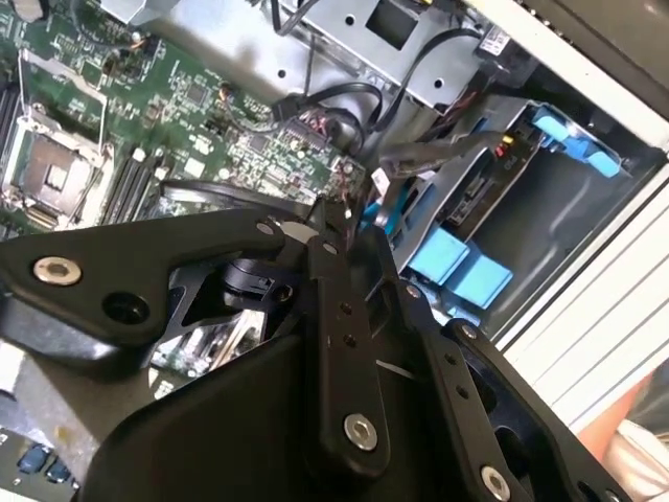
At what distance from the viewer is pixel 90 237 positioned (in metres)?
0.076

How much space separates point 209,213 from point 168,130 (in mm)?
259

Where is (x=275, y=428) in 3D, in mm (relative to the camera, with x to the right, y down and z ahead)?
(-9, 29, 66)

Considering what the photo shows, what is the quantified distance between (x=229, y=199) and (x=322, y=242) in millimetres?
94

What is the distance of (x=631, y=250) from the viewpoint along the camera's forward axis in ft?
0.647

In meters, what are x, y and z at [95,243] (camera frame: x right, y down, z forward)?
(-0.043, -0.001, 0.075)

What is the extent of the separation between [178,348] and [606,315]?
360 millimetres

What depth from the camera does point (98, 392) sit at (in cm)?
6.3

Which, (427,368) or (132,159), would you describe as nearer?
(427,368)

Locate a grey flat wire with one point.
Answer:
(439, 156)

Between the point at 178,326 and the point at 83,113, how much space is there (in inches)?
12.18

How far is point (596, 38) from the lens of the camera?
165 mm

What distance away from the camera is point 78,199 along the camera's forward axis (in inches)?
13.65

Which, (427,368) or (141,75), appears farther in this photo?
(141,75)

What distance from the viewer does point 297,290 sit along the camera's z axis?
11.2cm

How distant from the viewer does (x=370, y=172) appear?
1.091 ft

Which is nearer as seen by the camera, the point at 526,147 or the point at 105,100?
the point at 526,147

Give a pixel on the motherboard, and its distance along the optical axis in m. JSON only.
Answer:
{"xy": [189, 116], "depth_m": 0.322}

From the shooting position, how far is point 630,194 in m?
0.197
